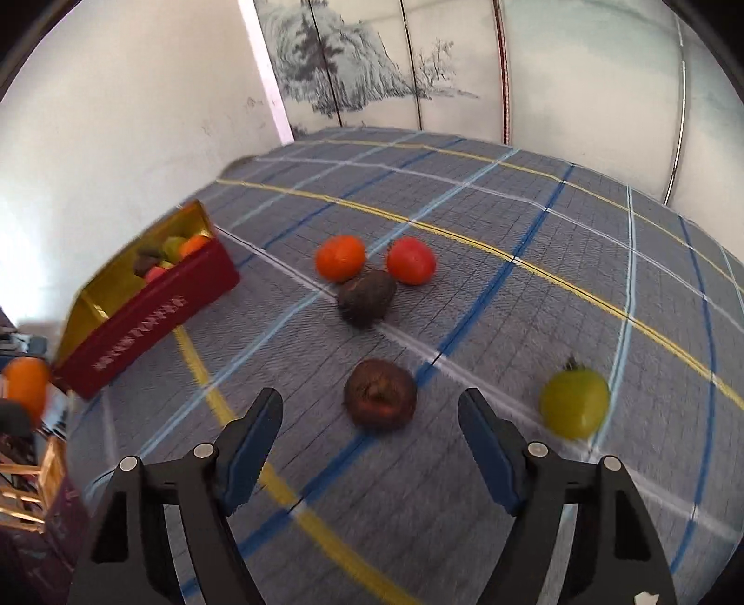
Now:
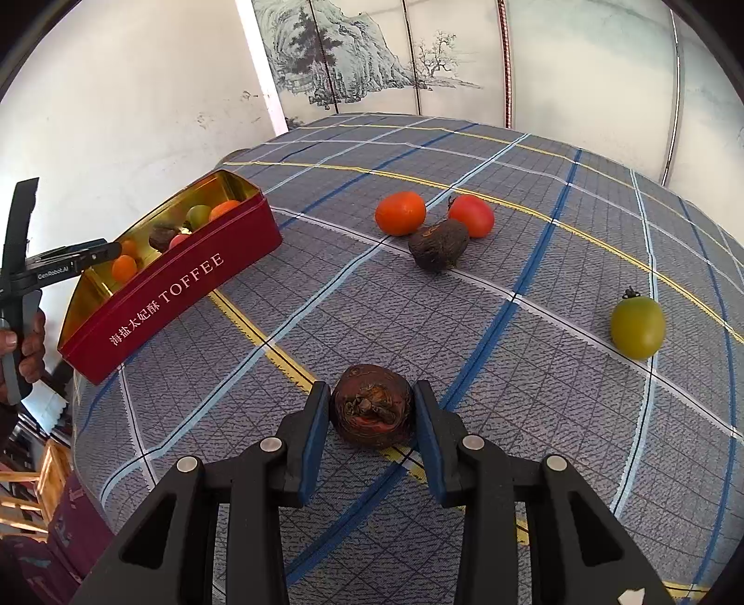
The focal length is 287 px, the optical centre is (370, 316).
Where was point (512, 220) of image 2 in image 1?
[464, 261]
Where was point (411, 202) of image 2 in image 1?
[345, 249]
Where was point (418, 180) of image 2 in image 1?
[378, 212]
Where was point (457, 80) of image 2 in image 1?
[455, 89]
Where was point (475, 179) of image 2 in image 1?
[439, 209]
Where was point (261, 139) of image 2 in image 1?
[265, 147]
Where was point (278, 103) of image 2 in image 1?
[282, 110]
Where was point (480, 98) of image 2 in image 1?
[477, 109]
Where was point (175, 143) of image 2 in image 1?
[179, 149]
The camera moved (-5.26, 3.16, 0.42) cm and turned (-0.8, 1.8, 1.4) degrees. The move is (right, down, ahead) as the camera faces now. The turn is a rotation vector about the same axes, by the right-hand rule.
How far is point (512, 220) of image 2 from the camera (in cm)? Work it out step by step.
Same point in image 1: (464, 261)
Lens distortion: too large to triangulate
Depth by eye ≈ 20.6 cm
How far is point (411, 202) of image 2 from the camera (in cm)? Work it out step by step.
Same point in image 1: (345, 249)
Lens distortion: too large to triangulate
Depth by eye ≈ 18.9 cm
